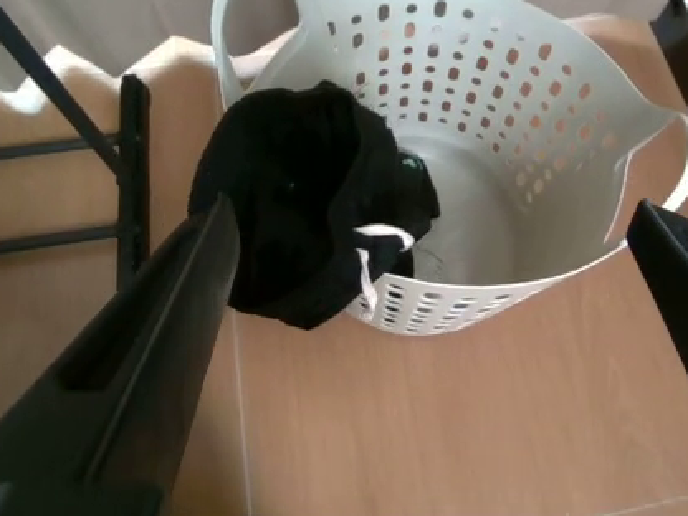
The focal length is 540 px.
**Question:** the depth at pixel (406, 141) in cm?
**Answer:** 84.6

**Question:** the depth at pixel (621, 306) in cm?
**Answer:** 78.8

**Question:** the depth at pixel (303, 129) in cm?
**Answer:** 49.8

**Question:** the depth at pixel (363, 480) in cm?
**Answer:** 70.7

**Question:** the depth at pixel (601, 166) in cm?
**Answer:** 57.5

